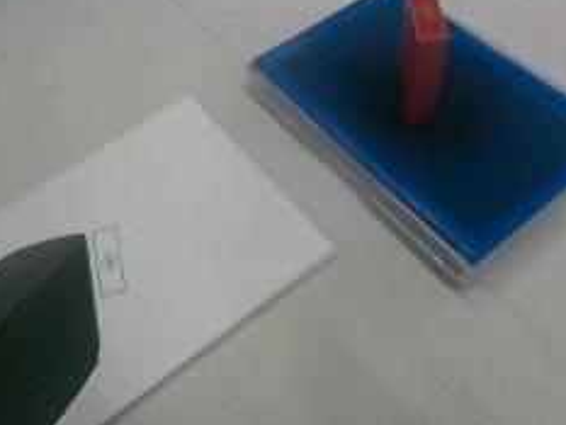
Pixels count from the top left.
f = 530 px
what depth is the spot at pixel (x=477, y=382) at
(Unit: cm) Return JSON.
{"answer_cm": 16.9}
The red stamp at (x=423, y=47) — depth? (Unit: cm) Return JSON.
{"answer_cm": 17.6}
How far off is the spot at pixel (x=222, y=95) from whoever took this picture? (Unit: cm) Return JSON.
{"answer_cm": 25.3}
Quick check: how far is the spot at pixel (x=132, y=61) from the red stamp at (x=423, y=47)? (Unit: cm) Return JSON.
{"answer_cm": 15.9}
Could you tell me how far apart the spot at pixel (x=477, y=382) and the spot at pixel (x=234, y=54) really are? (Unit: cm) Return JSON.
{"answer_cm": 18.8}
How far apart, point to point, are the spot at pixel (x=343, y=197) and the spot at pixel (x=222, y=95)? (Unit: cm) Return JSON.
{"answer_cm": 8.3}
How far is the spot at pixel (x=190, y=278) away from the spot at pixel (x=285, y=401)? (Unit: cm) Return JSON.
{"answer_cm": 5.8}
